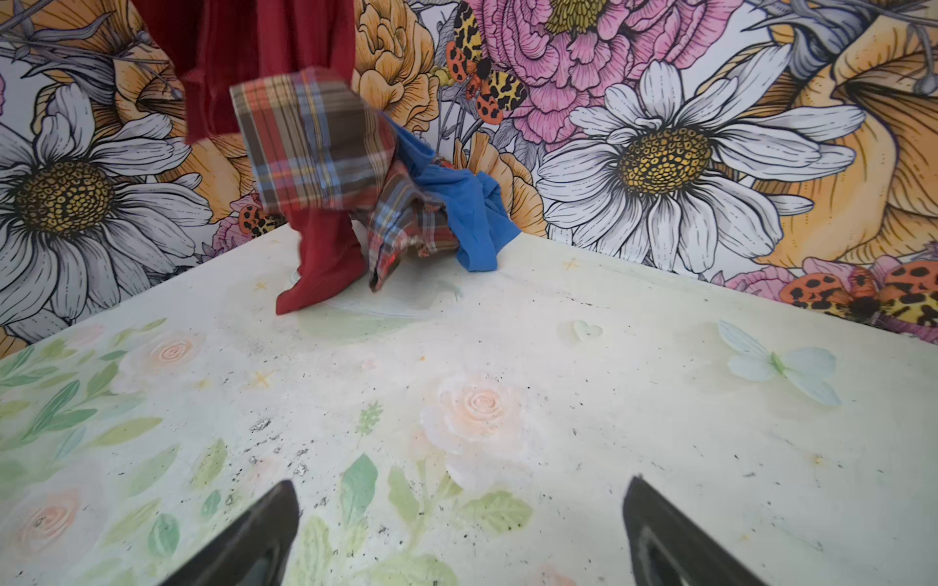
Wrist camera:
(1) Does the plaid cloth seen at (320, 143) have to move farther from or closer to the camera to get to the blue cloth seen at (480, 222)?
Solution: Farther.
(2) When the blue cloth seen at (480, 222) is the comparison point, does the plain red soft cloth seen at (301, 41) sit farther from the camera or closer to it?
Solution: Closer.
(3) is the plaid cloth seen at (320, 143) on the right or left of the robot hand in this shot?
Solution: Left.
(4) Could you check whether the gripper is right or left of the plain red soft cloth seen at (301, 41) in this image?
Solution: Right.
